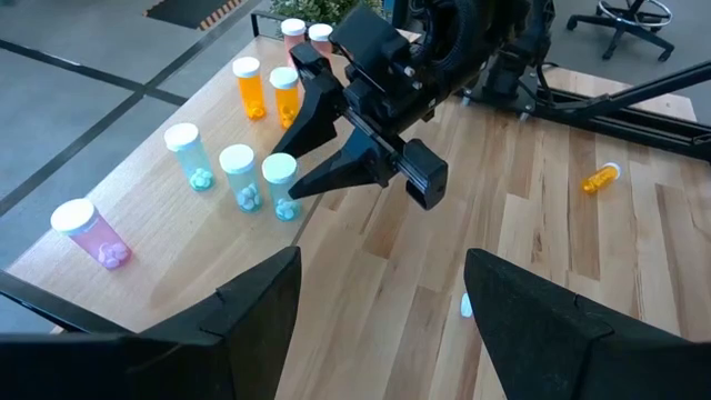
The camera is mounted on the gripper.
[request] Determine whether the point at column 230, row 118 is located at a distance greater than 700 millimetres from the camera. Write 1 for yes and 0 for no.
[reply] 0
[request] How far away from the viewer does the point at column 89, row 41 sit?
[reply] 2180 millimetres.
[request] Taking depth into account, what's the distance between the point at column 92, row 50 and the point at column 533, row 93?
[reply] 2521 millimetres.
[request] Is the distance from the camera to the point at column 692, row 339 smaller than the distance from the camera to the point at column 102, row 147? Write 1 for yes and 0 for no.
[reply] 1
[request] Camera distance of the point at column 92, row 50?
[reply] 2128 millimetres.
